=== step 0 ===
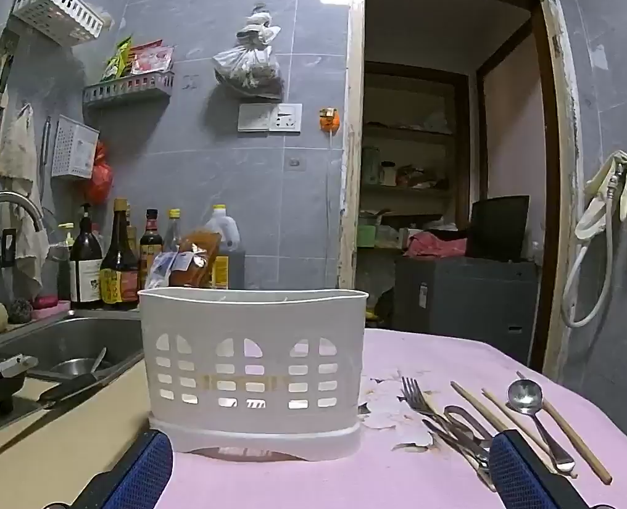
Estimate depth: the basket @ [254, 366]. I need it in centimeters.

26.1

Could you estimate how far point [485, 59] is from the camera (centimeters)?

191.3

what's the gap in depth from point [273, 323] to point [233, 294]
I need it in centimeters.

7.4

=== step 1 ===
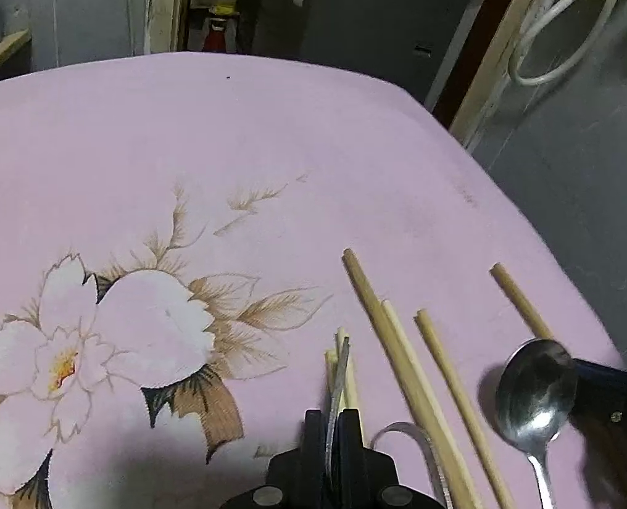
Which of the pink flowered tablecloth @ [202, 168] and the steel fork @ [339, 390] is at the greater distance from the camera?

pink flowered tablecloth

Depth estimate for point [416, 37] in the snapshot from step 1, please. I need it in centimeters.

99.5

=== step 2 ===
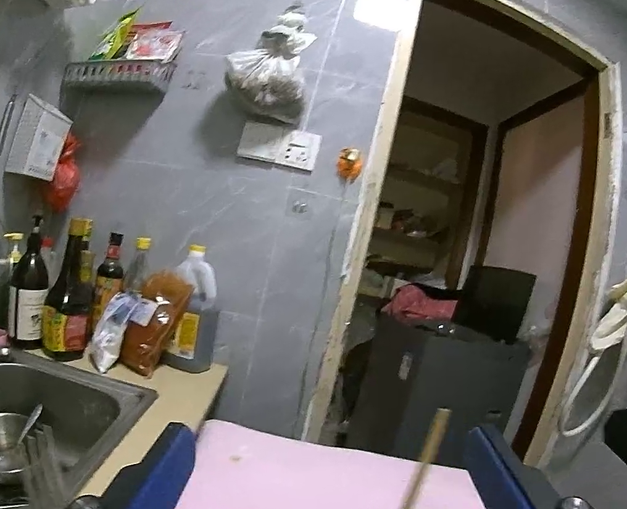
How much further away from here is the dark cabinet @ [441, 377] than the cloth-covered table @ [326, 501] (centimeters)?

82.4

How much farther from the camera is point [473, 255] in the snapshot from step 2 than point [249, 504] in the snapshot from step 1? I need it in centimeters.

195.5

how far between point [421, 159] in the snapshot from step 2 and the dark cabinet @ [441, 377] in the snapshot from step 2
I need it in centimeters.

141.1

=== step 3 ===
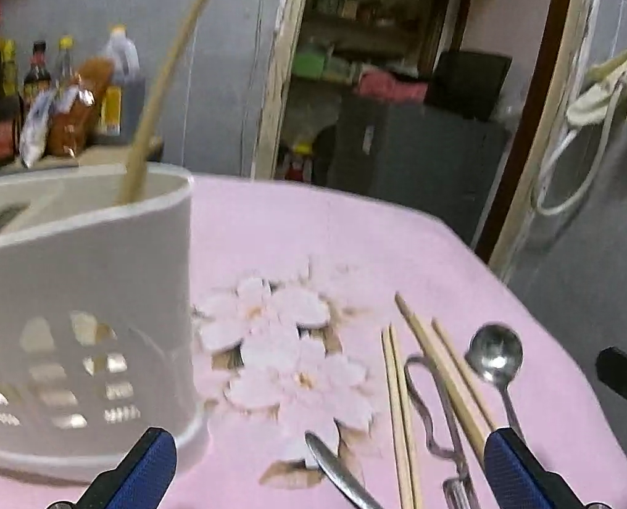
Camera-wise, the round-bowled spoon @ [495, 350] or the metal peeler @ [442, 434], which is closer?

metal peeler

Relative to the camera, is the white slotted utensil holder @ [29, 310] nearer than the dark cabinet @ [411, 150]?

yes

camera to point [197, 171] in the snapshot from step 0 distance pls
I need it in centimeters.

99.6

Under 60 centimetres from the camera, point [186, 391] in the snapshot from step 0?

yes

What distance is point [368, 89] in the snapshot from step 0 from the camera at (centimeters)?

228.0

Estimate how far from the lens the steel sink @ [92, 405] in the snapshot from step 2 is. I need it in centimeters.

52.4

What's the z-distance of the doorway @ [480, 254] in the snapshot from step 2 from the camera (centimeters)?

195.3

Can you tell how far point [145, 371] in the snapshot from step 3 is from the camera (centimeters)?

12.1

